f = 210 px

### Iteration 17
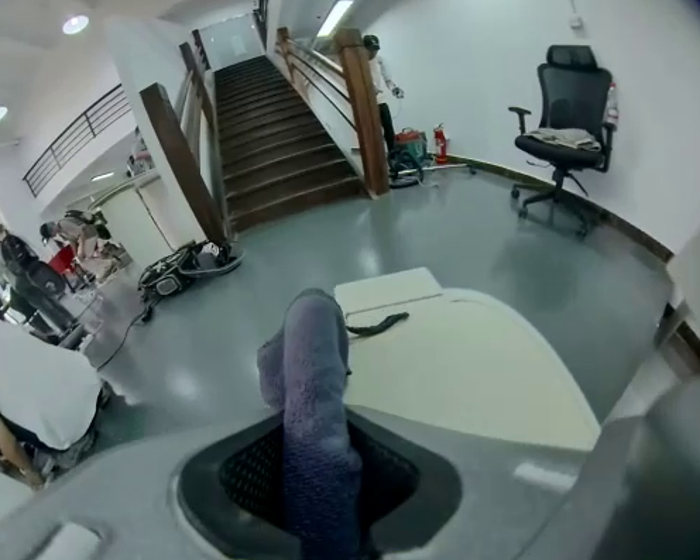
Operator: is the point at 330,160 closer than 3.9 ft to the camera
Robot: No
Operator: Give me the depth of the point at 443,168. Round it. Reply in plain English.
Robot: 7 ft, roughly.
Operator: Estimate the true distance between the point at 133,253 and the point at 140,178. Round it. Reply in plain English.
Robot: They're about 2 ft apart.
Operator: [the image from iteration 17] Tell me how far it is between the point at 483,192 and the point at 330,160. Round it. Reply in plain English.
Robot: It's about 4 ft.

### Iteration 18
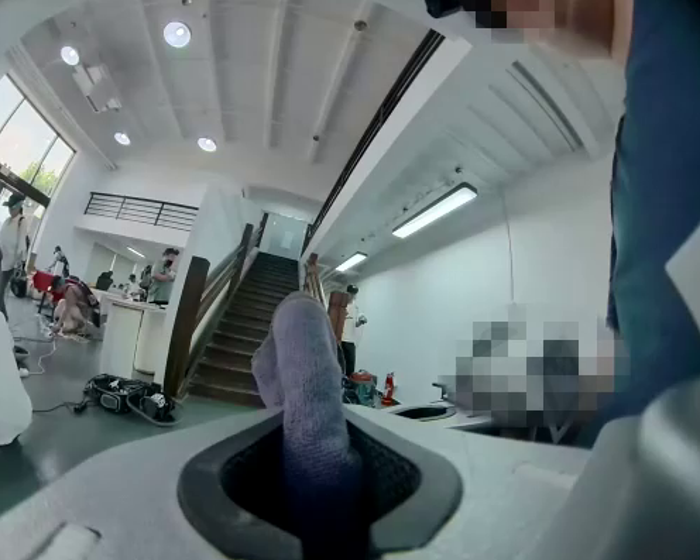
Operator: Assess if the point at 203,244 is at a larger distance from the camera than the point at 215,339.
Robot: No
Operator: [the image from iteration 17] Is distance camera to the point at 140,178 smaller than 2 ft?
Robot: No
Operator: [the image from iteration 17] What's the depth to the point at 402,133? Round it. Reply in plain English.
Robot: Looks like 7 ft.
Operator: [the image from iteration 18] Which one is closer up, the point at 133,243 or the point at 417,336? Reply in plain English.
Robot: The point at 417,336 is in front.
